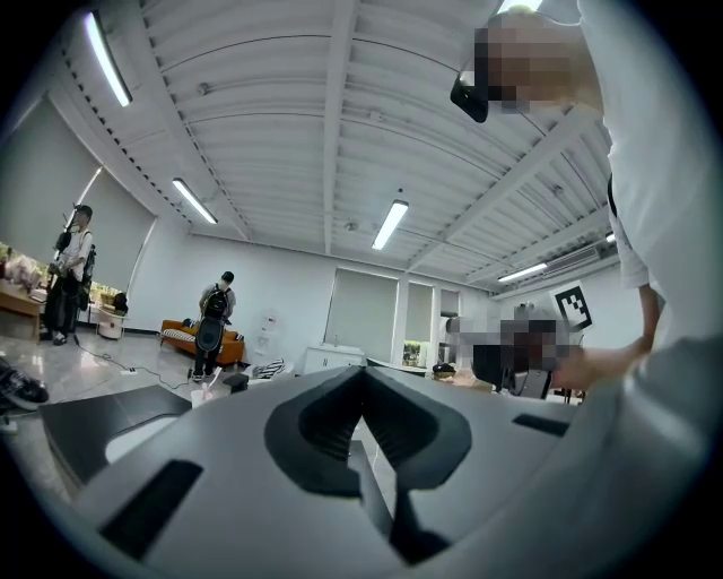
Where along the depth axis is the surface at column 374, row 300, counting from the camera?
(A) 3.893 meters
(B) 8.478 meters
(A)
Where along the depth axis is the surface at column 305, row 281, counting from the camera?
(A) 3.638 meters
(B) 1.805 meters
(A)
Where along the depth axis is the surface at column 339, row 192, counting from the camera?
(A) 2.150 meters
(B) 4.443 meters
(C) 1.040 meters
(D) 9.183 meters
(A)
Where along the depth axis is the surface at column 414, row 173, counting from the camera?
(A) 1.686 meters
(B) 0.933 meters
(A)
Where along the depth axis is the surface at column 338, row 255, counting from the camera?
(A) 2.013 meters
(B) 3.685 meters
(B)
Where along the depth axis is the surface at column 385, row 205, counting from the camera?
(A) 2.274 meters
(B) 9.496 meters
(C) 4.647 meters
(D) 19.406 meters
(A)
